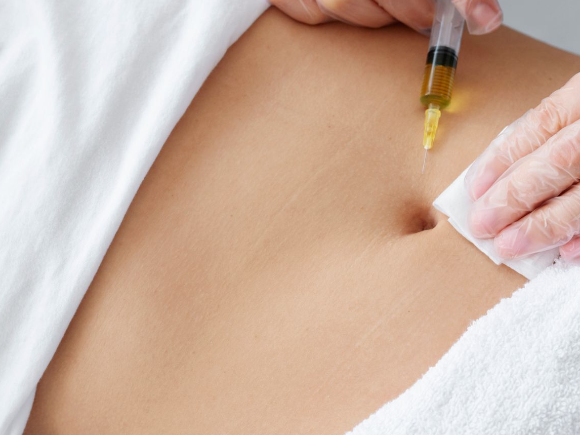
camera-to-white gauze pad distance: 38.9 cm
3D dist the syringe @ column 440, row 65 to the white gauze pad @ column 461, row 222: 7.9 cm
